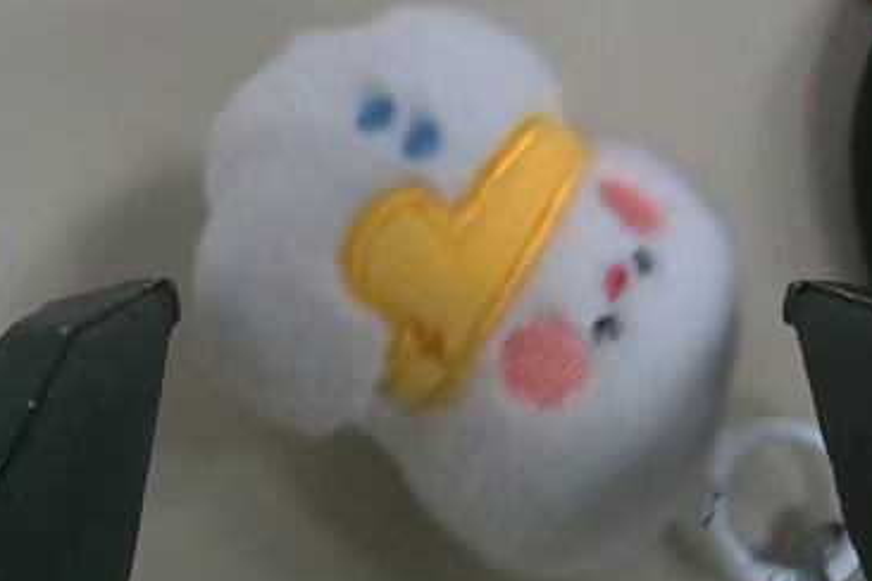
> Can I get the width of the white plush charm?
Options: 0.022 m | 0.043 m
0.043 m
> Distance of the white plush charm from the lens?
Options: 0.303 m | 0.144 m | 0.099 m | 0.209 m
0.099 m
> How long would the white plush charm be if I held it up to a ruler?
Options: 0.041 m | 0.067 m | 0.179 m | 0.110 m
0.067 m
